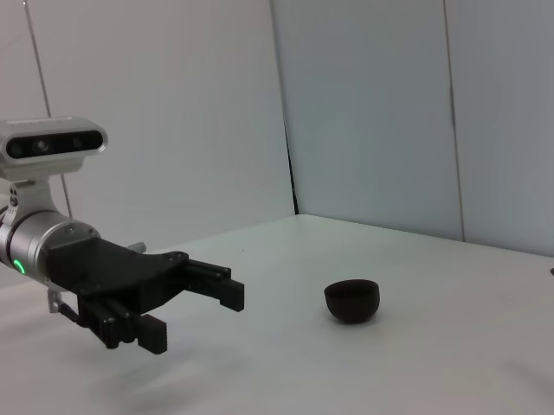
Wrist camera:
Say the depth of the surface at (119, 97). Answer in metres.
0.812

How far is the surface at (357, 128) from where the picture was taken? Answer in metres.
0.816

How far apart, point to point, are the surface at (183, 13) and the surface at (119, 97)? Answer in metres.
0.173

